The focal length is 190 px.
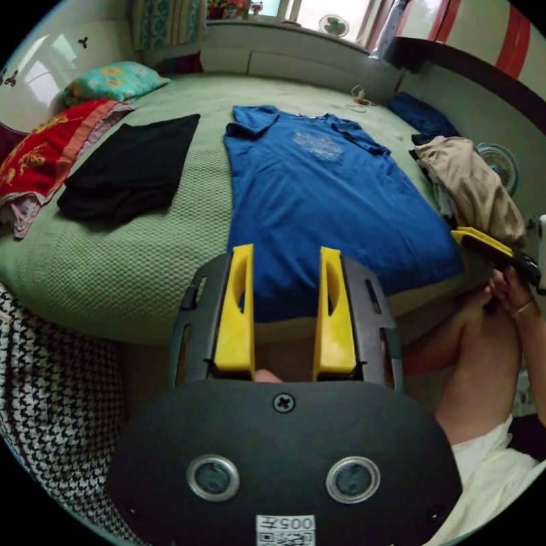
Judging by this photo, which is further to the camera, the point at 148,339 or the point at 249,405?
the point at 148,339

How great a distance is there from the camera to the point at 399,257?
15.60 inches

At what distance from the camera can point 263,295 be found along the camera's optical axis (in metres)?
0.34

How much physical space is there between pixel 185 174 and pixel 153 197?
4.22 inches

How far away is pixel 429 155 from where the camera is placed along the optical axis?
18.80 inches

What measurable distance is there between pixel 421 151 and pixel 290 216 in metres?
0.69

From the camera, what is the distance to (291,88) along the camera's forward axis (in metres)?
1.13

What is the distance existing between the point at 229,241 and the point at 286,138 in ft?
1.53

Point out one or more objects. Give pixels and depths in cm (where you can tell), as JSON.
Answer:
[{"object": "black garment", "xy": [129, 166], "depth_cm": 38.3}, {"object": "red patterned cloth", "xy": [34, 160]}, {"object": "blue t-shirt", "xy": [325, 200], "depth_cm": 43.5}, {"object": "green bed cover", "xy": [123, 268], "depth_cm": 30.5}]

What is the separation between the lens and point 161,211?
0.37m

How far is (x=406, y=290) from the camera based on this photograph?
0.41 metres

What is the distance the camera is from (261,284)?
34.3 centimetres

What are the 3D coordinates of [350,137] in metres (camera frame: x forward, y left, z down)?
(0.636, -0.323, -0.572)

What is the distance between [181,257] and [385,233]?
461 millimetres

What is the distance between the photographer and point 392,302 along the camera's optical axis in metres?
0.43

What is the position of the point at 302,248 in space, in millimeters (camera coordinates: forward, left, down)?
(373, -59, -49)

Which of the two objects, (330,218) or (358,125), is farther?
(358,125)

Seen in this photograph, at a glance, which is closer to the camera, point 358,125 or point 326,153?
point 326,153
